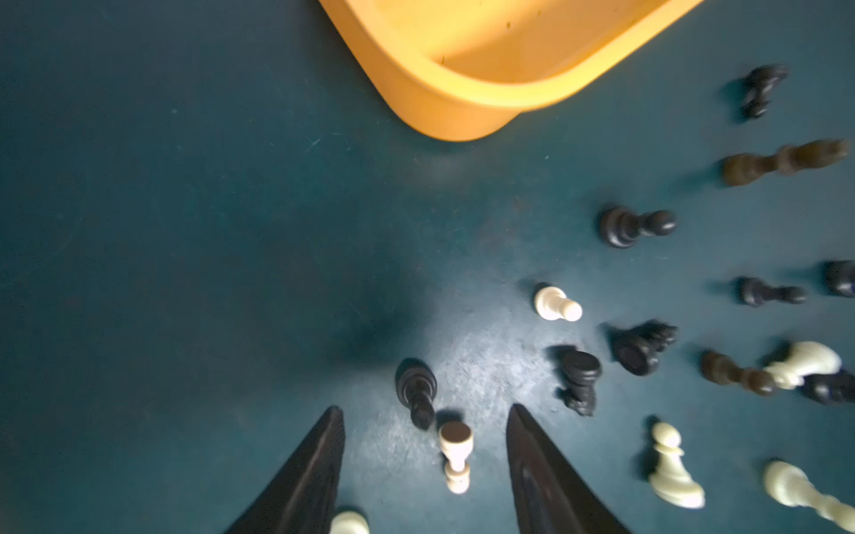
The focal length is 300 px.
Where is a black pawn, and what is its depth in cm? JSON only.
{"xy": [417, 381], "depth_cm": 13.8}
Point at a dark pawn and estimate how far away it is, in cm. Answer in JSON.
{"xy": [624, 227], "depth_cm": 15.1}
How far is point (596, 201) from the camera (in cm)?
15.8
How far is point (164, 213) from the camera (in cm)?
13.1
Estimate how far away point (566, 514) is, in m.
0.059
